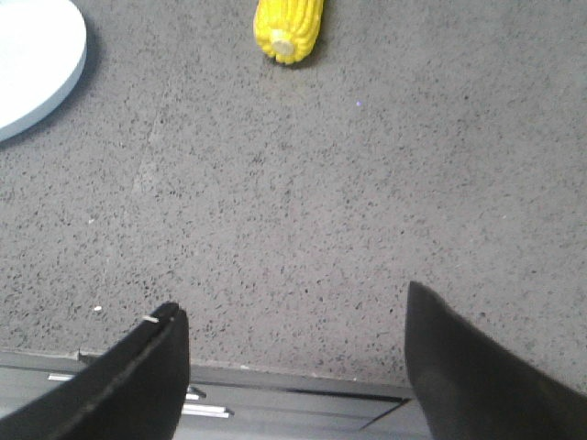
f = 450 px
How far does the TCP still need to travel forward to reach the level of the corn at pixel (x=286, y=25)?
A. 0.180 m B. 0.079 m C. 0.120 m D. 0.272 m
D.
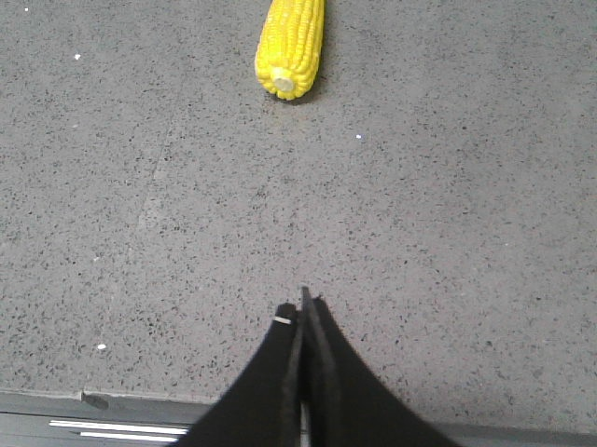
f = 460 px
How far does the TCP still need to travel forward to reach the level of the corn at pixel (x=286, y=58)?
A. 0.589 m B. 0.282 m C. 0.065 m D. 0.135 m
B.
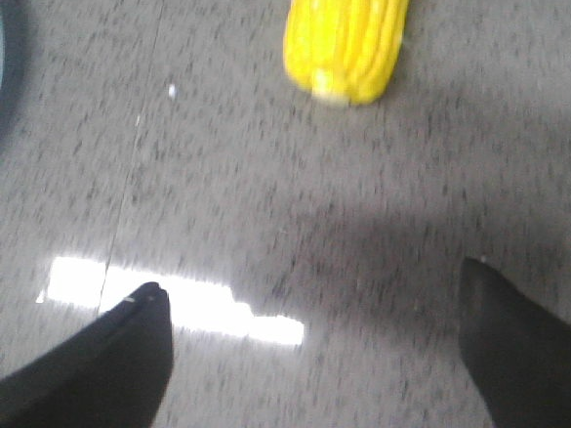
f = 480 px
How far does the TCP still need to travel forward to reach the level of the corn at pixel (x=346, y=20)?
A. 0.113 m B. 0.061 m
A.
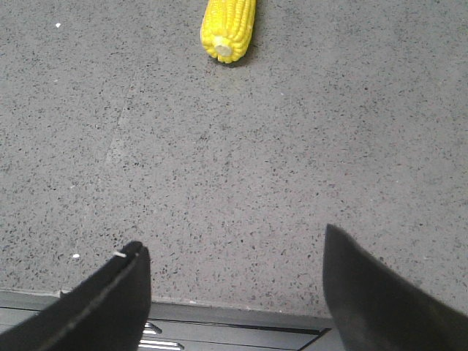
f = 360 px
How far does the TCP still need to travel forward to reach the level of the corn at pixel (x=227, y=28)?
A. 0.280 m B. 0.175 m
A.
